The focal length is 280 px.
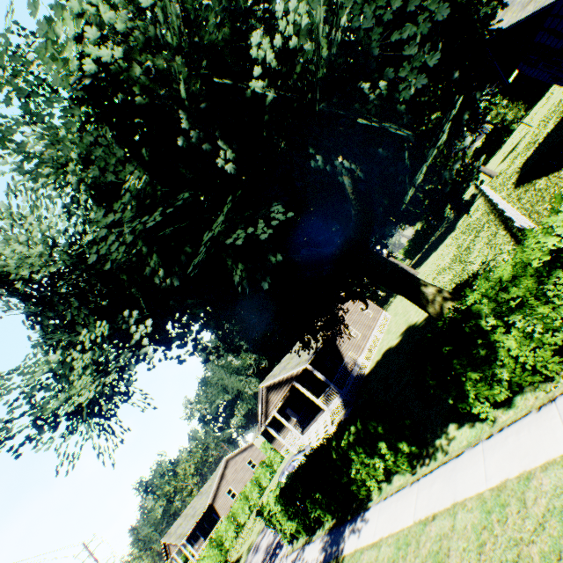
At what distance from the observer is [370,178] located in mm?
4223

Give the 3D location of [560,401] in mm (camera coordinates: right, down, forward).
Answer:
(5066, 2178, 5105)

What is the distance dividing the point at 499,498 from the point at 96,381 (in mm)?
7220

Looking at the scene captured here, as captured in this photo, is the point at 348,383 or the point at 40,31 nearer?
the point at 40,31

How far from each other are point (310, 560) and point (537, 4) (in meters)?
21.9

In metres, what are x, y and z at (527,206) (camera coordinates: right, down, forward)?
(12.54, -3.84, 14.36)

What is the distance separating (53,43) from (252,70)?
8.74 ft

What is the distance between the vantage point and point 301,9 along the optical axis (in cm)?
291

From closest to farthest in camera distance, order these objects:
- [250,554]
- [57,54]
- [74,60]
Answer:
[74,60] < [57,54] < [250,554]

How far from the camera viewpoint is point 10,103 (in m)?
4.70

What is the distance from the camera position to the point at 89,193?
17.0 ft

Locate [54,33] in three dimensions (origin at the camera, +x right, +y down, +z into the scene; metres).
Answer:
(-2.80, -3.05, 3.47)

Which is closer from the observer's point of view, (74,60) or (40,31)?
(40,31)

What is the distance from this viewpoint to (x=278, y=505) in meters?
12.3

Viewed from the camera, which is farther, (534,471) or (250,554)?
(250,554)

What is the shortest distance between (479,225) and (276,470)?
3576 cm

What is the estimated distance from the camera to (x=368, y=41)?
3520mm

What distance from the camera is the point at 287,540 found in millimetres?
13438

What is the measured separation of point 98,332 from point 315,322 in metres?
6.67

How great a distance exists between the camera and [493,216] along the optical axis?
18.7m

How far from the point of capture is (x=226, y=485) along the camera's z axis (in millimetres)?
41312

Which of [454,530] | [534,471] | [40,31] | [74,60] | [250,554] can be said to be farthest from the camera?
[250,554]

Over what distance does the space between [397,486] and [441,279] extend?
17329 mm
